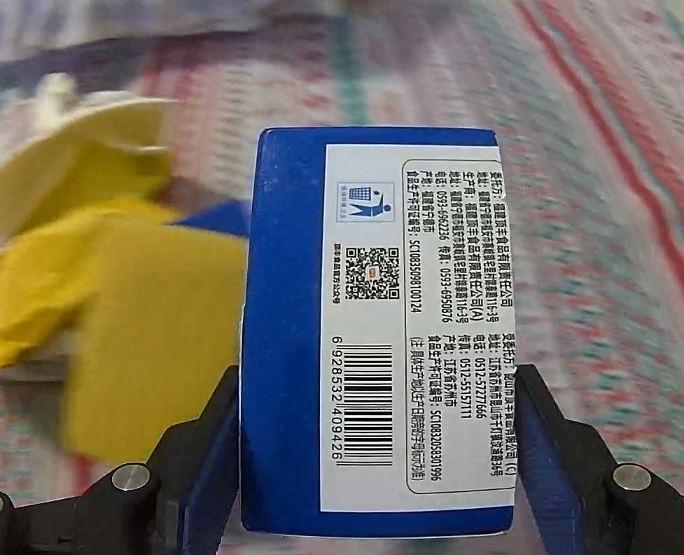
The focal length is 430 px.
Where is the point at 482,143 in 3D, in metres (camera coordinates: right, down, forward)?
(0.035, -0.033, 0.109)

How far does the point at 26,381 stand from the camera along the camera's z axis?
0.206 meters

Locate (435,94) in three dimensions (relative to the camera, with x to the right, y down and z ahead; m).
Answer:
(0.065, -0.127, 0.300)

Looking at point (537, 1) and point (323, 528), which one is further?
point (537, 1)

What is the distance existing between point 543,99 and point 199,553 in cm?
33.1

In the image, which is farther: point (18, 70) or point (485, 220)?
point (18, 70)

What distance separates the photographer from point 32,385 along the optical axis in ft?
0.671

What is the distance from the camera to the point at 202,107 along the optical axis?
1.008 ft

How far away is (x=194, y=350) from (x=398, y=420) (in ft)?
0.282

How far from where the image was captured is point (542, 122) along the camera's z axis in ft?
0.923

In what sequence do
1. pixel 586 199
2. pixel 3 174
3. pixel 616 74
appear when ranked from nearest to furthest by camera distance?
pixel 3 174
pixel 586 199
pixel 616 74

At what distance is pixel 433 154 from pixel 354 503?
0.274 ft

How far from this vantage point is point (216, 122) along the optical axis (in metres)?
0.298

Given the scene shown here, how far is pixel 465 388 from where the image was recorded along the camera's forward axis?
9.5 cm

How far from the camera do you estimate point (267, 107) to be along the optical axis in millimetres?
303

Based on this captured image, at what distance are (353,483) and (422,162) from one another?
0.250 feet

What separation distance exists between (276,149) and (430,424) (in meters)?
0.075

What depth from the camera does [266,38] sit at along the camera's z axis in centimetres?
34.6

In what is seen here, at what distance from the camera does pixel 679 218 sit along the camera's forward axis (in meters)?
0.234

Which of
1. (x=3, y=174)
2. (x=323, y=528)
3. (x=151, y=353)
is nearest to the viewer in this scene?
(x=323, y=528)

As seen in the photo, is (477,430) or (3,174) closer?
(477,430)

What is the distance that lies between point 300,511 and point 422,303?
2.11 inches

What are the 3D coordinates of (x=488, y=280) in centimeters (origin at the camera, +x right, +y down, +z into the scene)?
(3.3, 0.1, 10.1)
